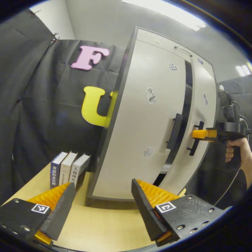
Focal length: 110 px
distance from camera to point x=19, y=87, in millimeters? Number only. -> 494
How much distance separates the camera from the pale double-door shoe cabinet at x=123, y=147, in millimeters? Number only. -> 396
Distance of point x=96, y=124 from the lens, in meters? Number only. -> 0.811
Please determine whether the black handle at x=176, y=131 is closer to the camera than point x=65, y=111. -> yep
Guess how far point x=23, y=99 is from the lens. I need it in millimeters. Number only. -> 589
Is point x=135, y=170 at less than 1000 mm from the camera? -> yep
